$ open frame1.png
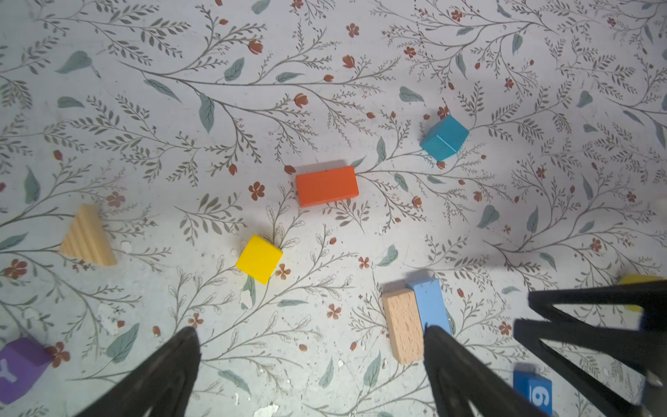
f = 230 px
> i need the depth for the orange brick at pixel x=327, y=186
about 23.4 centimetres
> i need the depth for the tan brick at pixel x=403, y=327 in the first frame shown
about 22.6 centimetres
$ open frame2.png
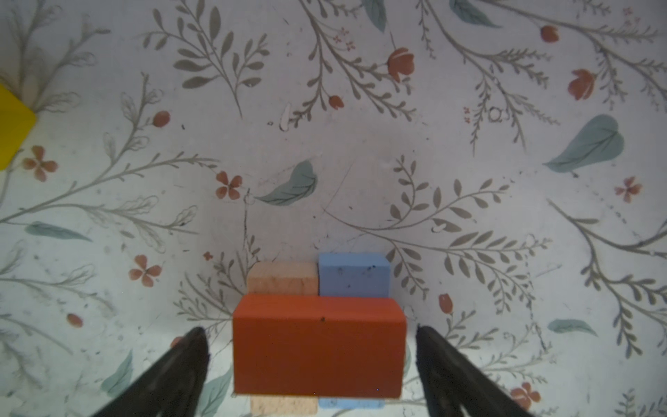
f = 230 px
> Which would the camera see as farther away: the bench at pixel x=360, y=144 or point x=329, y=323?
the bench at pixel x=360, y=144
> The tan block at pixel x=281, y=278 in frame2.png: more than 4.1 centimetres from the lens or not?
yes
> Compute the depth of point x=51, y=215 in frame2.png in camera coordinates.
about 10.6 centimetres
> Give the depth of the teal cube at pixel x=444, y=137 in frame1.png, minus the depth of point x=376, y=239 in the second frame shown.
13.7 centimetres
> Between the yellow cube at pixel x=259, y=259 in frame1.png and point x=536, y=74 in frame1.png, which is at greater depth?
point x=536, y=74 in frame1.png
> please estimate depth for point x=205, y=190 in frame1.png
about 23.1 centimetres
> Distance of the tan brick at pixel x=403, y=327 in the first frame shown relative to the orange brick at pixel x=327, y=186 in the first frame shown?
about 14.8 centimetres
